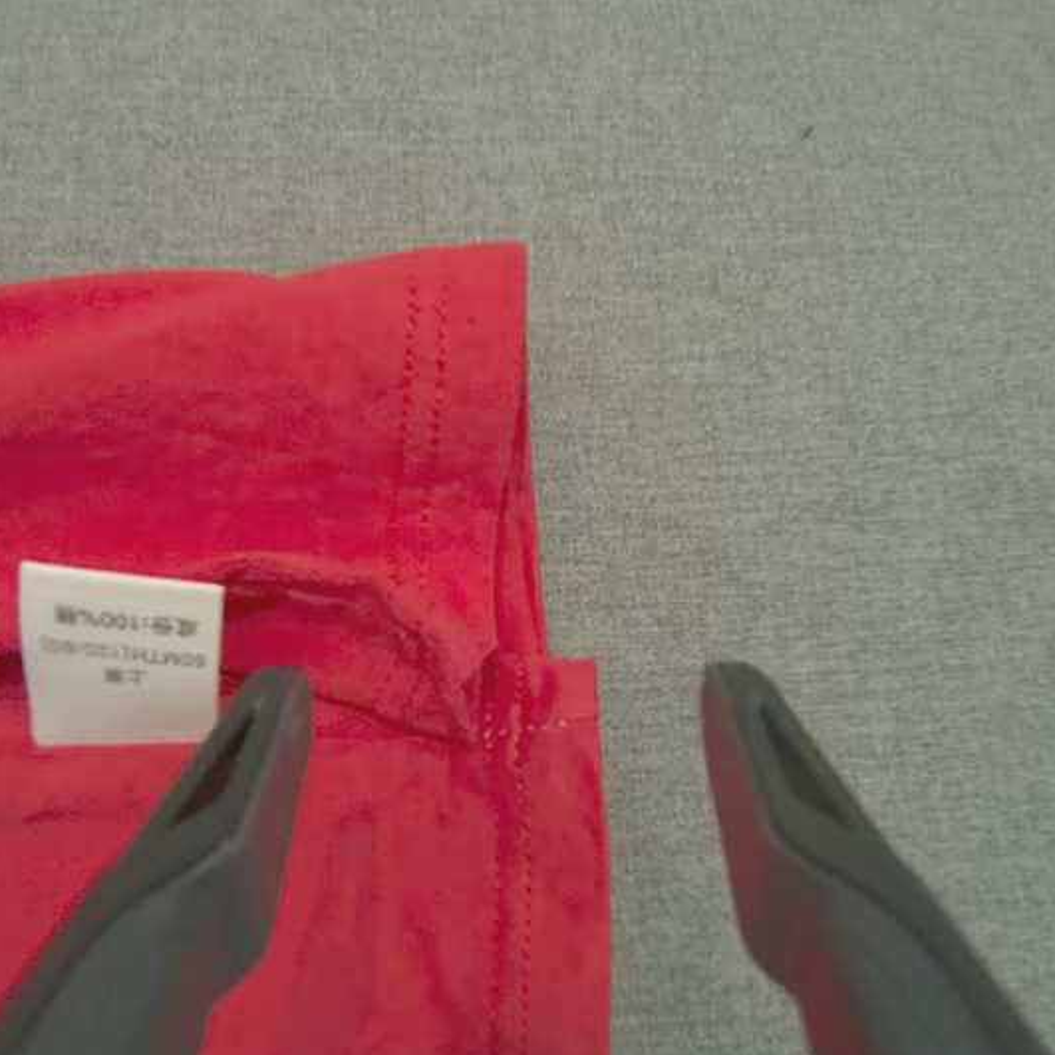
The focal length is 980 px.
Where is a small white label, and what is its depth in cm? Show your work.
Position in the image: (118, 630)
Endpoints: (22, 654), (219, 654)
Size in pixels = 219 - 22 = 197 px
Physical size ≈ 2.6 cm
Depth = focal length * physical size / size in pixels = 980 * 2.6 / 197 = 12.9 cm
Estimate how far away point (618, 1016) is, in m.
0.157
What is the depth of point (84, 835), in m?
0.145
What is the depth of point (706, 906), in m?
0.161
